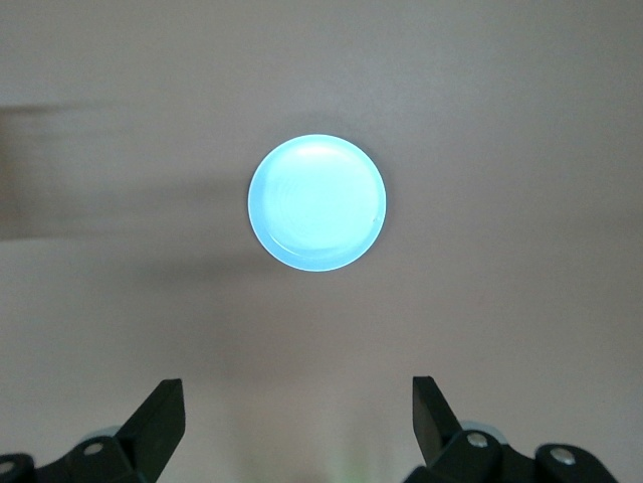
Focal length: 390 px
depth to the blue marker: No blue marker visible
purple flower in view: False
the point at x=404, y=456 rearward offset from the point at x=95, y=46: 170 mm
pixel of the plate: x=316, y=201
